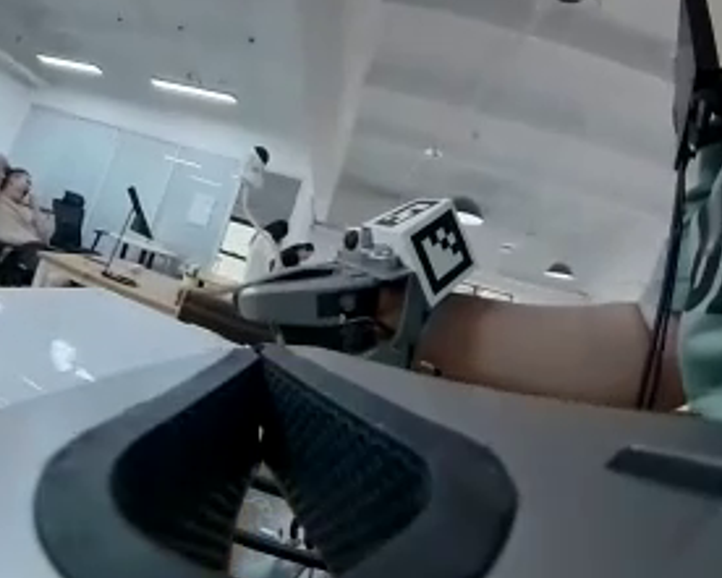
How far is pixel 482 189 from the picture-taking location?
23.352ft

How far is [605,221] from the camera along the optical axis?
7.12m

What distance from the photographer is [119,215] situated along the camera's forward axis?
502.8 cm

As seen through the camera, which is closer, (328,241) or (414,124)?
(414,124)

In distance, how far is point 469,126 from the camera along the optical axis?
16.638 feet

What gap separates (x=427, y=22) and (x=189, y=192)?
13.011 feet

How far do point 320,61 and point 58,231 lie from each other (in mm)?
3949

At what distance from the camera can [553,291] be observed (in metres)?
7.72

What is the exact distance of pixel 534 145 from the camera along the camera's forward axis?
17.097ft

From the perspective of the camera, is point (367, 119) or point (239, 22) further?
point (367, 119)

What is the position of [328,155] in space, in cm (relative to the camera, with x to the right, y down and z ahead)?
(-26.2, -117.1, 340.2)

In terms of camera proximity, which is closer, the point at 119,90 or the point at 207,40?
the point at 207,40

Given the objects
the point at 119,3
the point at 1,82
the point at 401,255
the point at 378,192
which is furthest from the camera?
the point at 378,192

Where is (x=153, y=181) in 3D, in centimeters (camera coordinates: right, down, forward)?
(-302.1, -145.3, 510.2)

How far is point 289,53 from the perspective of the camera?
4.22 m

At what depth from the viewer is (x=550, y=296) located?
25.258 ft

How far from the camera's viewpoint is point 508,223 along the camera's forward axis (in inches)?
321.00

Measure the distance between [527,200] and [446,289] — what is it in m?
7.52

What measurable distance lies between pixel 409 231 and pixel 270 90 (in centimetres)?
586.7

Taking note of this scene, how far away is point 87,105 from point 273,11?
3705 millimetres

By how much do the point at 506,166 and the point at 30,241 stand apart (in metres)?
6.21

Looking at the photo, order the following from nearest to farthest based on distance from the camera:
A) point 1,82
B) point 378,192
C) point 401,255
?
point 401,255 → point 1,82 → point 378,192

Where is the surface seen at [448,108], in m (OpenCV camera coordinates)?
(1.195, -2.182, 4.720)
